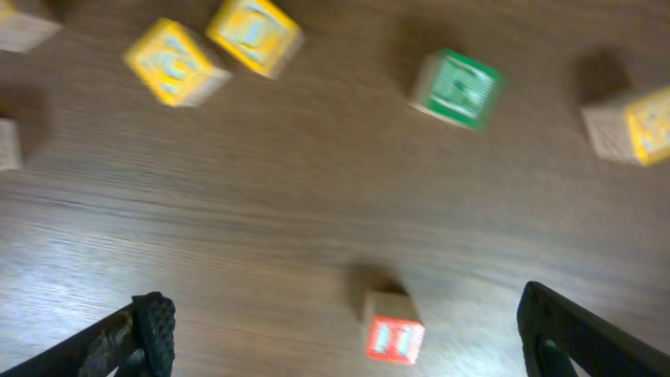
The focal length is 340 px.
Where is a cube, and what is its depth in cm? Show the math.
Location: (456, 88)
Edge pixels: (442, 120), (469, 59)
Size in pixels = sqrt((469 - 442)**2 + (120 - 59)**2) = 67 px
True size ~ 3.2 cm
Depth = focal length * true size / size in pixels = 340 * 3.2 / 67 = 16.2 cm
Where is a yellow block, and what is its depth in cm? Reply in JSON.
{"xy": [647, 111], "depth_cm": 17.4}
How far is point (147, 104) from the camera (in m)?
0.204
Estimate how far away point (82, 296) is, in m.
0.234
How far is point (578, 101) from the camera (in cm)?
20.3
